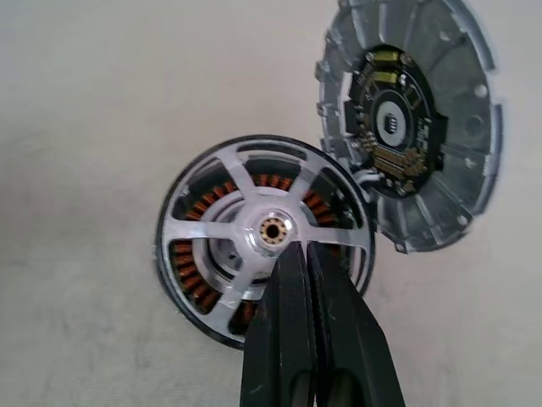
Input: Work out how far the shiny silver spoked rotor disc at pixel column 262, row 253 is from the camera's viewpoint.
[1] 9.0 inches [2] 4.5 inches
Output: 2
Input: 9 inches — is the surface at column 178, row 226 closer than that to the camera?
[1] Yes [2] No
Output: 1
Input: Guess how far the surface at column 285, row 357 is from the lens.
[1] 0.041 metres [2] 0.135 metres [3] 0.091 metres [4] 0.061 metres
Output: 4
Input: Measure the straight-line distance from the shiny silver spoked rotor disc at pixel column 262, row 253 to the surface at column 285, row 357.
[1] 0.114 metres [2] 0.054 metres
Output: 2
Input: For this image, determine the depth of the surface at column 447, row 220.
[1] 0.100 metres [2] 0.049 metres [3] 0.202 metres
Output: 1
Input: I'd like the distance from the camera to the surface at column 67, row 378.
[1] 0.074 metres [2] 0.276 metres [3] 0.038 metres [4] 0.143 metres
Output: 4
